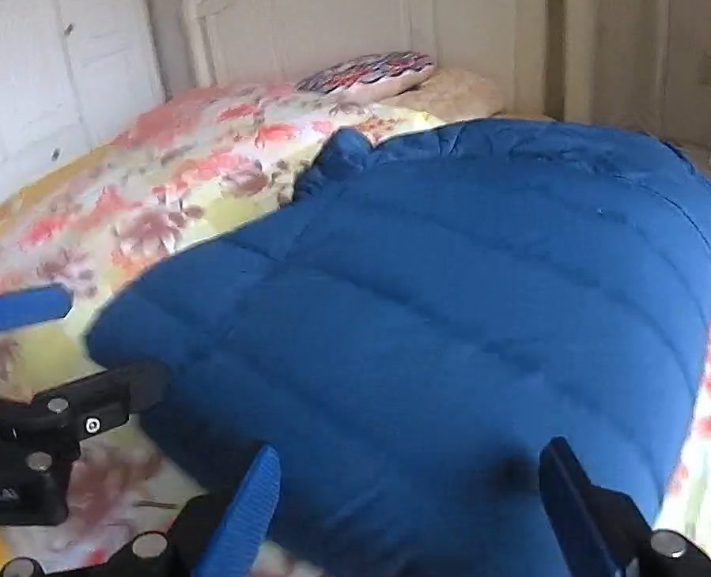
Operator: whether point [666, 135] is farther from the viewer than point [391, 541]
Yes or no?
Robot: Yes
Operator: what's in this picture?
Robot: A blue quilted item is spread out on a bed with a floral cover, with pillows behind it and black and blue gripper parts in the foreground.
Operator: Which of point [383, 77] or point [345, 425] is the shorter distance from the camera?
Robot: Point [345, 425] is closer.
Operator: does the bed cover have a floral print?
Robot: Yes, the bed cover has a floral print.
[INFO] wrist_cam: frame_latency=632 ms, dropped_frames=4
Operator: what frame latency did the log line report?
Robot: 632 ms
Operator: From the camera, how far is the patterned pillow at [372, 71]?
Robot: Estimated at 47.2 inches.
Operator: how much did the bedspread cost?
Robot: The photo can't tell me what it cost.
